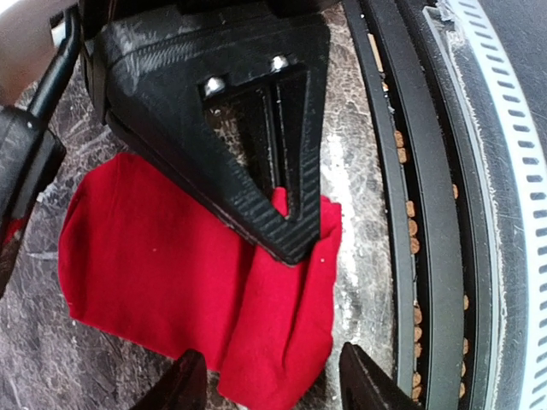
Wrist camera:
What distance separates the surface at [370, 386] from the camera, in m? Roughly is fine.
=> About 0.06 meters.
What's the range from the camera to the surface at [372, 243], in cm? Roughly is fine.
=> It's about 12 centimeters away.
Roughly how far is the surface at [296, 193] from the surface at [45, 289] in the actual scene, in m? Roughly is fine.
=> That's roughly 0.13 meters.
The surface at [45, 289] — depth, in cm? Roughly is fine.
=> Somewhere near 12 centimeters.
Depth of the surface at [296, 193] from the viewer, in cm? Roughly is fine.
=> 10 centimeters.
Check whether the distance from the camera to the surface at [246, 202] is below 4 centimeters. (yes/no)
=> No.
